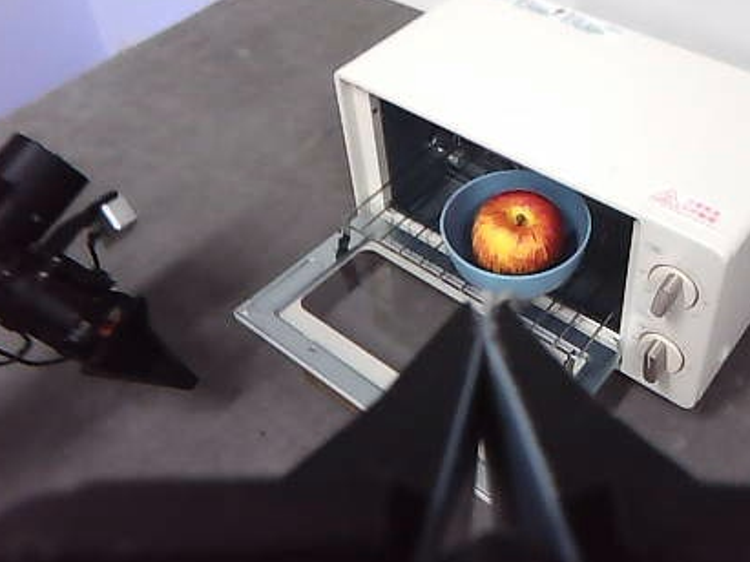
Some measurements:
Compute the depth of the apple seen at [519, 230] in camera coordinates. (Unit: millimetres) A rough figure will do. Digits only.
629
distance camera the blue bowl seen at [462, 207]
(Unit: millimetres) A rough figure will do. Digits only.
673
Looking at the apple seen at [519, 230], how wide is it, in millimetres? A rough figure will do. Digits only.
72
